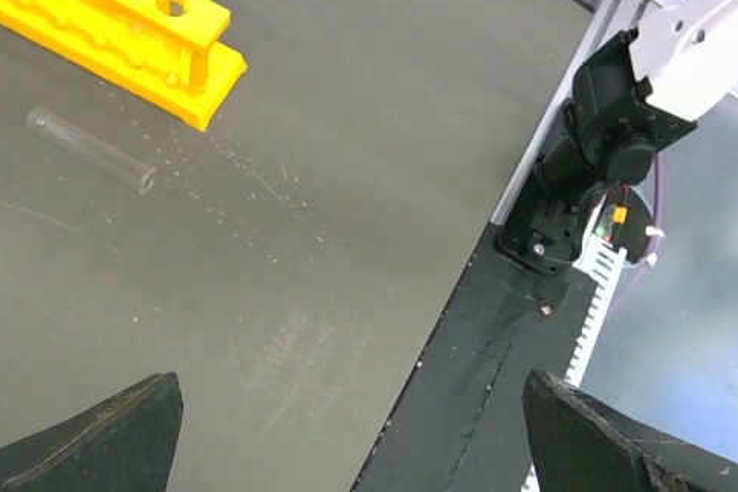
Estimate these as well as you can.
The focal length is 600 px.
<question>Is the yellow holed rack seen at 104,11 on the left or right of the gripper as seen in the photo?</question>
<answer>left</answer>
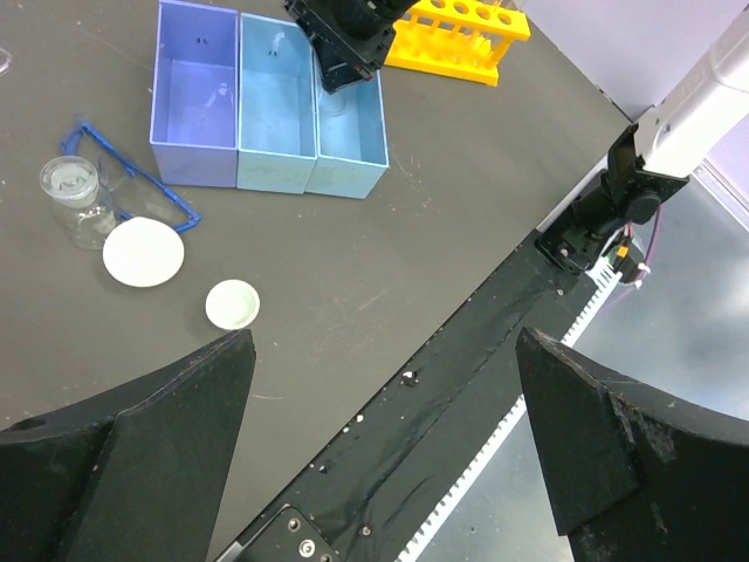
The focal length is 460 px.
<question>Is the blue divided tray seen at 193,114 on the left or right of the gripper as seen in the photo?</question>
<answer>left</answer>
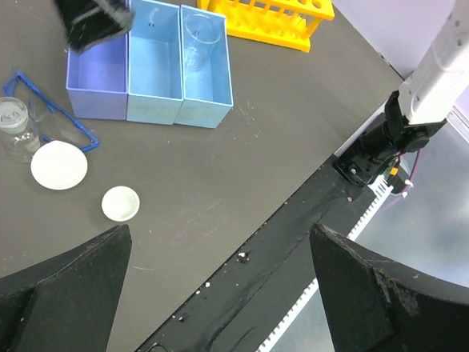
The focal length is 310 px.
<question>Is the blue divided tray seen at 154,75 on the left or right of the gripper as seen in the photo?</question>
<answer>left</answer>
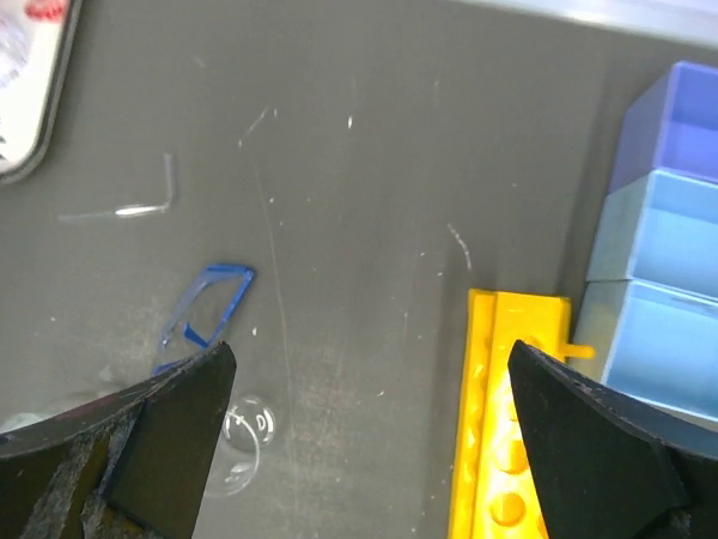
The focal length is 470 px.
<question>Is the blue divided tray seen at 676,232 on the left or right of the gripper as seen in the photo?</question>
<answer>right</answer>
